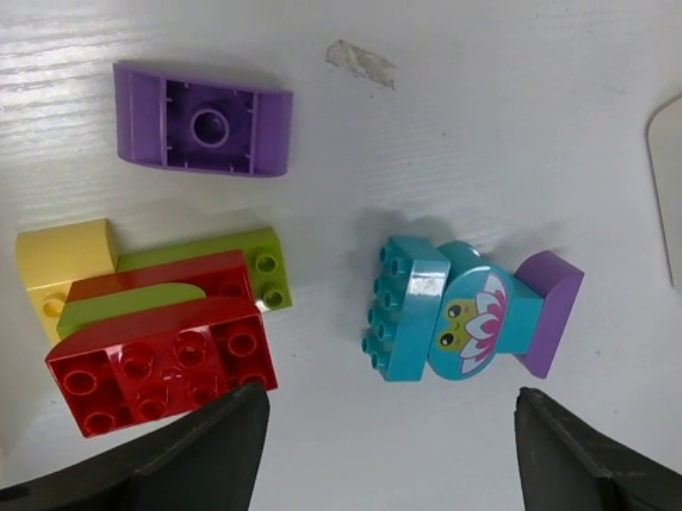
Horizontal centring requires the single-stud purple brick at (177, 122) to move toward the right.
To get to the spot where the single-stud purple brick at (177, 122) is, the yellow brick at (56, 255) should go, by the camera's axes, 5.0cm to the right, 4.5cm up and 1.2cm back.
